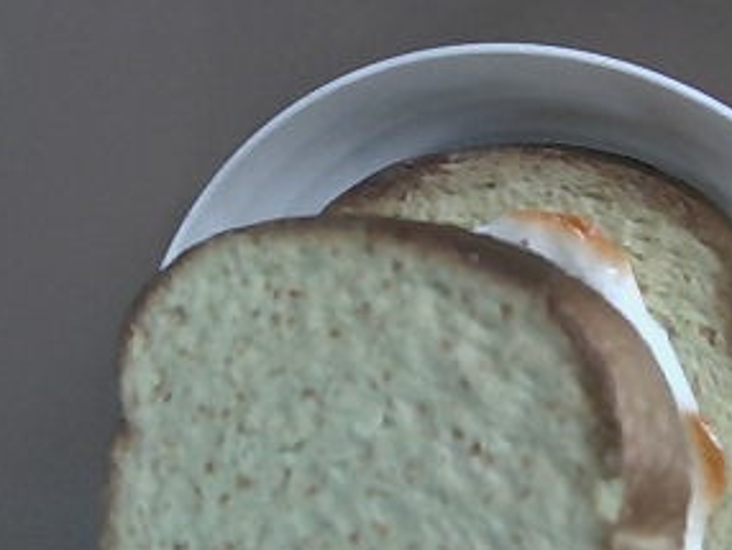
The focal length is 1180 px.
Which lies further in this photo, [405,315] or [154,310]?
[154,310]

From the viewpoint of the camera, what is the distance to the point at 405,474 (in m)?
0.15

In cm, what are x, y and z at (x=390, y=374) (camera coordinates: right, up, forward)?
(0.3, -1.3, 15.2)

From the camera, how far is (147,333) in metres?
0.18

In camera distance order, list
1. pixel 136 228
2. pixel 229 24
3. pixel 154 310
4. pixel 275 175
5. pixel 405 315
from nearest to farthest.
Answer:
pixel 405 315, pixel 154 310, pixel 275 175, pixel 229 24, pixel 136 228

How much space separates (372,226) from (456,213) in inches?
3.48

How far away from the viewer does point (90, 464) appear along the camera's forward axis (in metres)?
0.35

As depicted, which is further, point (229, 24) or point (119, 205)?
point (119, 205)

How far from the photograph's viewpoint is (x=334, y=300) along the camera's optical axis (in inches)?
6.19

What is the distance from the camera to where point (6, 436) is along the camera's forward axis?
0.37 meters

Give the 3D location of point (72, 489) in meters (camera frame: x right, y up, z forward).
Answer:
(-0.084, -0.061, 0.356)

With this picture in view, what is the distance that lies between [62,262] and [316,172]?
10.2 cm

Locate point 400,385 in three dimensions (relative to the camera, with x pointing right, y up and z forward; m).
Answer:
(0.004, -0.014, 0.151)

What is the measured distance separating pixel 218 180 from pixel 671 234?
107mm

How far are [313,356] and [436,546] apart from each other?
0.03 m

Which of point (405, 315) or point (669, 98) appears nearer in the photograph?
point (405, 315)

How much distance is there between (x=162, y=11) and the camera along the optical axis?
1.031 ft

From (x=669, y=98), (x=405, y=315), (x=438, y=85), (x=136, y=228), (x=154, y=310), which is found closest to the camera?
(x=405, y=315)

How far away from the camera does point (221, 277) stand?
169 mm

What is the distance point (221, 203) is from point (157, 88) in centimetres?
5.6

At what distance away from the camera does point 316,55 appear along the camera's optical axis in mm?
291

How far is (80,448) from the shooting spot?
1.156ft
